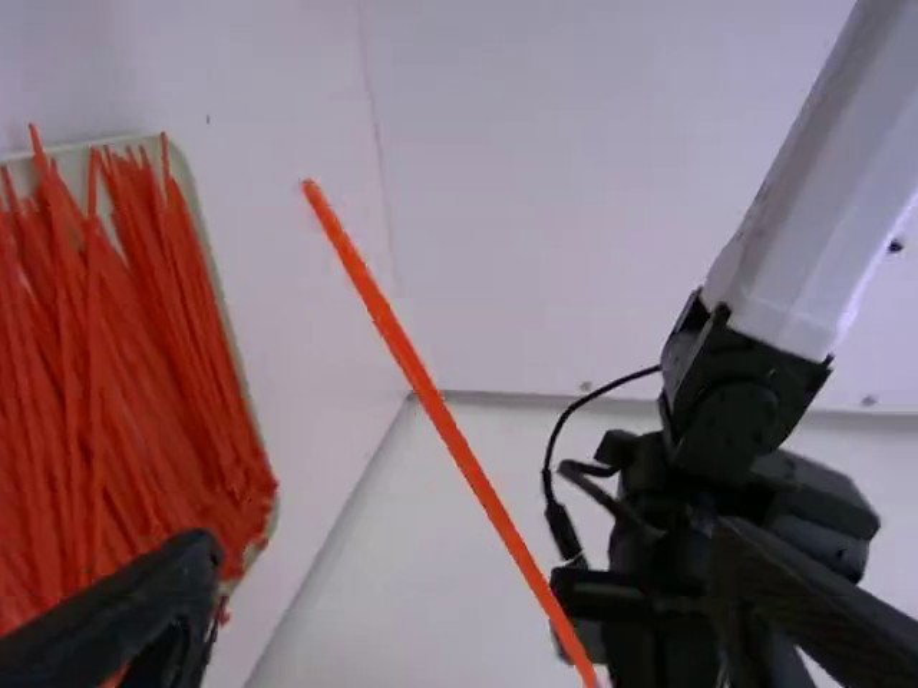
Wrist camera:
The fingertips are twenty-seven centimetres off the table.
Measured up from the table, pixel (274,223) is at zero centimetres.
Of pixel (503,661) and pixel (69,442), pixel (503,661) is higher.
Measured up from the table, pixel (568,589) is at twenty-nine centimetres.
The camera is twenty-nine centimetres above the table.
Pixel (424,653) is fourteen centimetres above the table.
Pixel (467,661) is nineteen centimetres above the table.
